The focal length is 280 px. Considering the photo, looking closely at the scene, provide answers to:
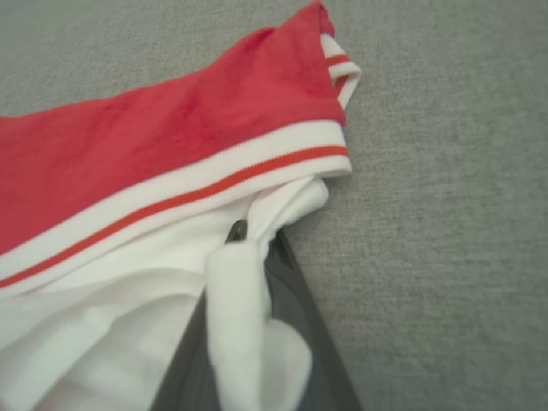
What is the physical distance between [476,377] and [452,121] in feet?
0.252

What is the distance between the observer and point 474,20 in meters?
0.118

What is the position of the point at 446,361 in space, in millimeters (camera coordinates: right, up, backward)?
(43, -39, -74)

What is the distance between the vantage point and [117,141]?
0.111m

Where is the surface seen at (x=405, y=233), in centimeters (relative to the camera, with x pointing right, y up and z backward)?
(3.9, -0.8, -8.7)

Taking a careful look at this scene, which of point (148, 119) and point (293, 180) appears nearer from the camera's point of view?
point (293, 180)

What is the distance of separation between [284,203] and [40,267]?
0.314 ft

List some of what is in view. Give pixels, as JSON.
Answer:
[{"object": "white inner fabric", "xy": [234, 297]}]

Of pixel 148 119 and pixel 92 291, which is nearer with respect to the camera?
pixel 92 291

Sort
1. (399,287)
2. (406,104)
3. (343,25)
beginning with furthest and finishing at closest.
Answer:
(343,25) > (406,104) > (399,287)

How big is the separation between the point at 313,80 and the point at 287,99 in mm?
13

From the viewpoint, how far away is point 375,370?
7.5cm

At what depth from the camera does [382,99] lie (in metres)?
0.108

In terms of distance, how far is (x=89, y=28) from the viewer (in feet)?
0.578

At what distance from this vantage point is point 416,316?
79 mm

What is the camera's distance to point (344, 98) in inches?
4.30

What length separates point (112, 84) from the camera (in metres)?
0.140

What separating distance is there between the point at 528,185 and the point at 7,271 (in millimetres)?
183
